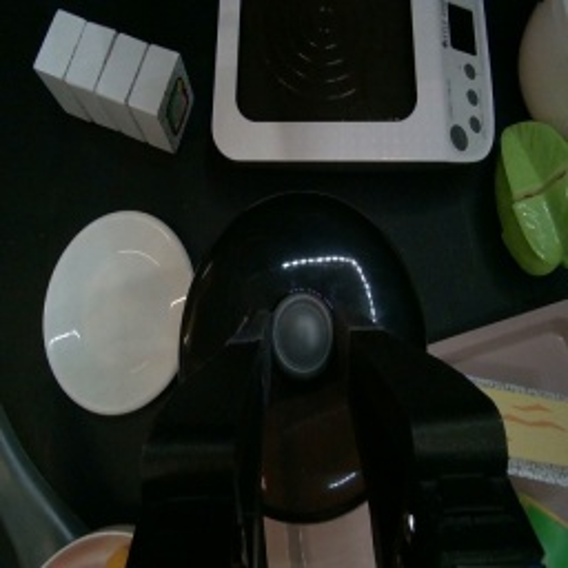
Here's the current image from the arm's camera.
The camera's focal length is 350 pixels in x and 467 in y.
I want to know how far the kitchen scale at pixel [345, 80] is from the camera. Don't use digits.
Answer: Twenty-three centimetres
The point at [540, 169] — depth? Don't use digits.
Answer: Twenty-one centimetres
Out of the point at [125, 404] and the point at [220, 180], which is closer in?
Answer: The point at [125, 404]
What's the z-distance of the white disc at pixel [125, 311] from the camera? Don't use digits.
Answer: Twenty-four centimetres
